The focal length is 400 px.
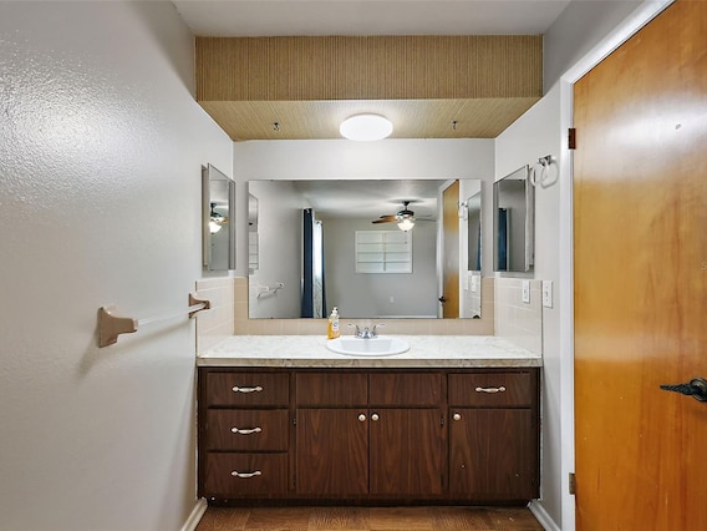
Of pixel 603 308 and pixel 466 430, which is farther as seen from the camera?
pixel 466 430

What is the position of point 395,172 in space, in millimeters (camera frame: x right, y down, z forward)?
(269, -604, 2626)

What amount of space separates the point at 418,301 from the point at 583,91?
147 cm

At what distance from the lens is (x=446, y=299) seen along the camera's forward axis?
266 centimetres

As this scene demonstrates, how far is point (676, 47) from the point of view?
3.86 ft

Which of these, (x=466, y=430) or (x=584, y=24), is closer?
(x=584, y=24)

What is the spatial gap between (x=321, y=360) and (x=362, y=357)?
21 centimetres

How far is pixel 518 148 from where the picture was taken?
7.42 feet

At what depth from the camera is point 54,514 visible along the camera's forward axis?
1.00 metres

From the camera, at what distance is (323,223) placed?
269 centimetres

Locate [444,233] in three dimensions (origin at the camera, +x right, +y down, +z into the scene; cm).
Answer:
(61, -21, 270)

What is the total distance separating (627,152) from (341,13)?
1314 mm

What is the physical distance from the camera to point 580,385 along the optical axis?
5.58ft

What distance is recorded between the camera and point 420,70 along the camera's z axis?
200 centimetres

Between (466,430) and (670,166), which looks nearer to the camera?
(670,166)

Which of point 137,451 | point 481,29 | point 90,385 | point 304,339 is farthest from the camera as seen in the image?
point 304,339

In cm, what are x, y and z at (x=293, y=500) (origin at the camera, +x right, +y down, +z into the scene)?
(-32, 122, 208)

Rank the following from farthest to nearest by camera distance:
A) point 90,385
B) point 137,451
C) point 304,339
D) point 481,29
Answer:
point 304,339, point 481,29, point 137,451, point 90,385

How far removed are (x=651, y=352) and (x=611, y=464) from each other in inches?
20.0

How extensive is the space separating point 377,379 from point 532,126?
4.96ft

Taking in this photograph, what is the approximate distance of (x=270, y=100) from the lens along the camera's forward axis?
2011 mm

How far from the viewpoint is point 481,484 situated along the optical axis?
201cm

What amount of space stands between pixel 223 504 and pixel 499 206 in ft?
7.52
